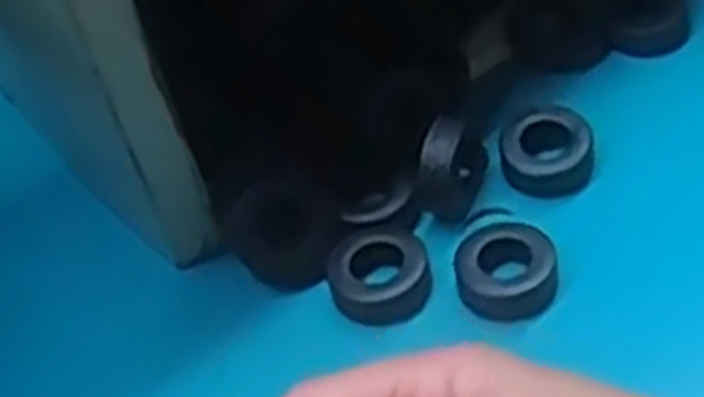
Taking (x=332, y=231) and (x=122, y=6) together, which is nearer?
(x=122, y=6)

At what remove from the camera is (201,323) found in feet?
1.61

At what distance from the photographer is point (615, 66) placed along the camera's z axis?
54.5 cm

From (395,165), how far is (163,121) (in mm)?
97

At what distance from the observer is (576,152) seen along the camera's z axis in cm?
48.4

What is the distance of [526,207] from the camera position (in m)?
0.49

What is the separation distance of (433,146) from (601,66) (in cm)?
11.2

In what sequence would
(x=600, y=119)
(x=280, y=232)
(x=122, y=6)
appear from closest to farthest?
(x=122, y=6) < (x=280, y=232) < (x=600, y=119)

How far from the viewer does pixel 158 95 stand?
44.7 centimetres

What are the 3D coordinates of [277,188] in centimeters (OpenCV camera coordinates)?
(-2.8, -0.4, 48.4)

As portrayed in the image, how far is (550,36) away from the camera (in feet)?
1.82

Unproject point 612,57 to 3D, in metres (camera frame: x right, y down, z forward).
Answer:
(0.116, -0.063, 0.547)

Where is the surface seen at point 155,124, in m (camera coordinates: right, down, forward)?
(-0.068, -0.025, 0.453)

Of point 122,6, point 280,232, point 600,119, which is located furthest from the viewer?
point 600,119

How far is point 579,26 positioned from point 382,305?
176 mm

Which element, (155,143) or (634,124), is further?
(634,124)

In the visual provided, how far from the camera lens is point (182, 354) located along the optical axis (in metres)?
0.49

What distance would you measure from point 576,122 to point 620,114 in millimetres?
38

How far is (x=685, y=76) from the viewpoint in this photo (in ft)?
1.78

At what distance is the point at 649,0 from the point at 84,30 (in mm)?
254

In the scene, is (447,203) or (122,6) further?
(447,203)

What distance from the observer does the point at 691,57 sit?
0.55 metres

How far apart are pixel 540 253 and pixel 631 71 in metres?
0.13
